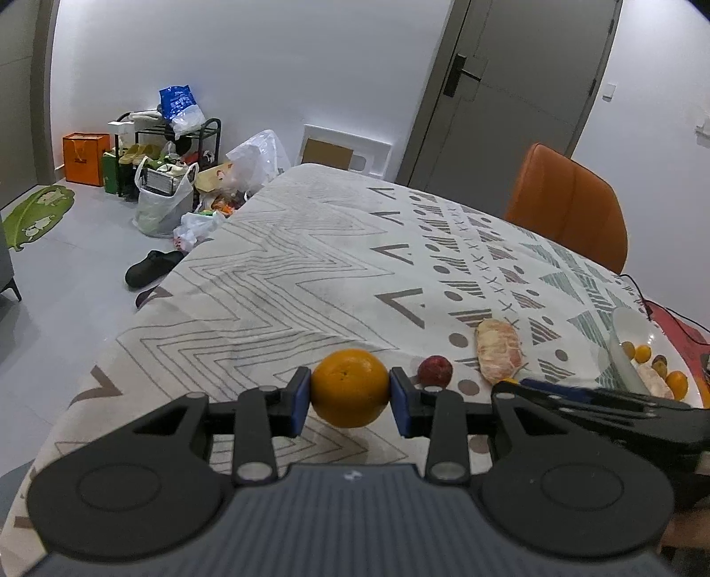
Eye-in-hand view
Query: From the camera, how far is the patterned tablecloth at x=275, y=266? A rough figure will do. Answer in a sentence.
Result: The patterned tablecloth at x=275, y=266 sits 27 centimeters from the camera.
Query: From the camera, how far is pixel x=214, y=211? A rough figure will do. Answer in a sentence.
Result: Pixel x=214, y=211 sits 146 centimeters from the camera.
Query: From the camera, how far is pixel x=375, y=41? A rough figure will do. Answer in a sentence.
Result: Pixel x=375, y=41 sits 122 centimeters from the camera.
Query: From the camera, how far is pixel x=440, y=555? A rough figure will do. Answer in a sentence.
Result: Pixel x=440, y=555 sits 4 centimeters from the camera.
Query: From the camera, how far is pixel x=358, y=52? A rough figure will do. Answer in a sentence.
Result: Pixel x=358, y=52 sits 126 centimeters from the camera.
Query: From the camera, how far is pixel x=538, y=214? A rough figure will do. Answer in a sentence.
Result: Pixel x=538, y=214 sits 70 centimeters from the camera.
